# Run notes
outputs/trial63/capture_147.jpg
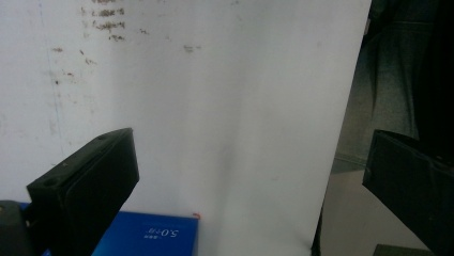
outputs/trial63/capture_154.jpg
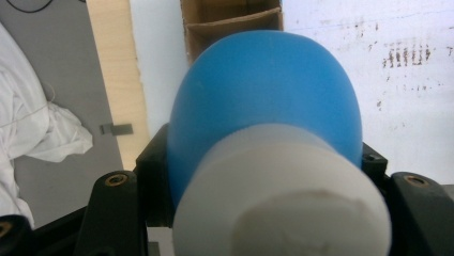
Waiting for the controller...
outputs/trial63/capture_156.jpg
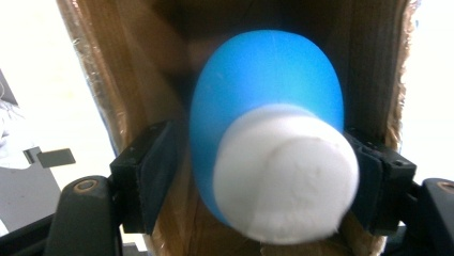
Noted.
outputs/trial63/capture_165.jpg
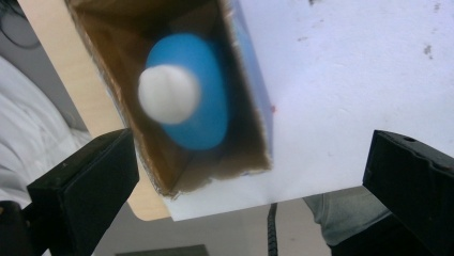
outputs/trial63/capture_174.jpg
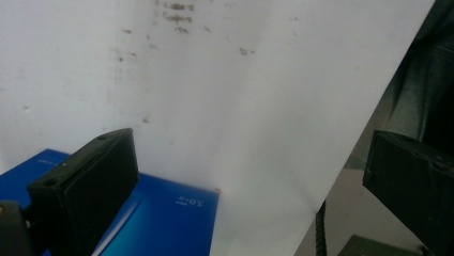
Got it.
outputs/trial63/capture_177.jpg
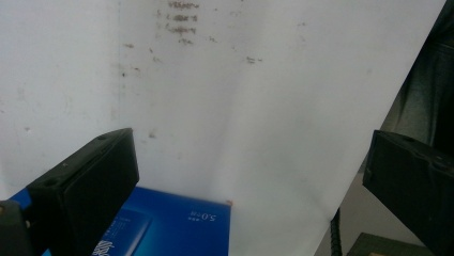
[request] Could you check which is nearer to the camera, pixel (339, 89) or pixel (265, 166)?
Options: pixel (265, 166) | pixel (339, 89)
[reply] pixel (339, 89)
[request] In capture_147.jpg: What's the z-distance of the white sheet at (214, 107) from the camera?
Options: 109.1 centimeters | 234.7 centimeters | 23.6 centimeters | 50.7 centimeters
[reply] 23.6 centimeters
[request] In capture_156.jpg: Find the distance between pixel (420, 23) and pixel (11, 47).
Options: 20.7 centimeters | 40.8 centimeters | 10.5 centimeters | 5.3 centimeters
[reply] 40.8 centimeters
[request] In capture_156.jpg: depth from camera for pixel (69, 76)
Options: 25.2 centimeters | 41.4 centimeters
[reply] 25.2 centimeters
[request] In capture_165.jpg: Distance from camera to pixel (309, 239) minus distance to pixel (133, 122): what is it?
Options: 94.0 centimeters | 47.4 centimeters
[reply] 94.0 centimeters
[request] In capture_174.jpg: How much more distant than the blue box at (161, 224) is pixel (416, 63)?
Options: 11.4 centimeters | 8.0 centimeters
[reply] 11.4 centimeters
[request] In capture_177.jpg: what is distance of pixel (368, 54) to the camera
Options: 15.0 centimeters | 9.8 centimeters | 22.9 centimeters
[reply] 22.9 centimeters
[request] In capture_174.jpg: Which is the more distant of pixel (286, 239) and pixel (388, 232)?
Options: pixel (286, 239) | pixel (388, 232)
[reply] pixel (388, 232)
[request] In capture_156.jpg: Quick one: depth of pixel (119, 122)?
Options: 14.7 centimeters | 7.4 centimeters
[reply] 7.4 centimeters
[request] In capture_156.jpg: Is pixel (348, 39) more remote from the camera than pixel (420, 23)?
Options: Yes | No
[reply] No
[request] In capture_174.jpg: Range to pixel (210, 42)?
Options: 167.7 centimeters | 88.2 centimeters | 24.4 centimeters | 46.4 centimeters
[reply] 24.4 centimeters
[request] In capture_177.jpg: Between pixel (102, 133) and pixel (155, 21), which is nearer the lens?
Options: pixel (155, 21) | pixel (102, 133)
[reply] pixel (155, 21)
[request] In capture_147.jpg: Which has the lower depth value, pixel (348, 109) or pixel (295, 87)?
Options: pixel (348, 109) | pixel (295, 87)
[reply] pixel (295, 87)
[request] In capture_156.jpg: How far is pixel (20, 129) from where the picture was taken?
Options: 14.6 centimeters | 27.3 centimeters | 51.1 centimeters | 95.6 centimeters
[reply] 95.6 centimeters
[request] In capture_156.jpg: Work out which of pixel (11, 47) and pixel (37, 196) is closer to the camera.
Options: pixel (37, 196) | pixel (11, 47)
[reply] pixel (11, 47)
